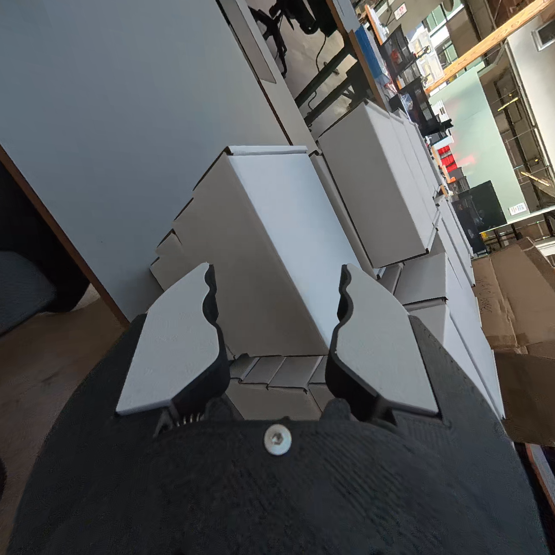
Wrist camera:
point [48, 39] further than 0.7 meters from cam Nope.
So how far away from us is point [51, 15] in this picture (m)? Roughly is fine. 0.30 meters.
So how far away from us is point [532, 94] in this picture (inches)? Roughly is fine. 183 inches.
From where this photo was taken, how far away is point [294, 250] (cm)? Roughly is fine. 17 centimeters.
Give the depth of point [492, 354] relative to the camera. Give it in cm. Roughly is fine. 30 centimeters.
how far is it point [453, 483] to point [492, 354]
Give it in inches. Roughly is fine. 14 inches.
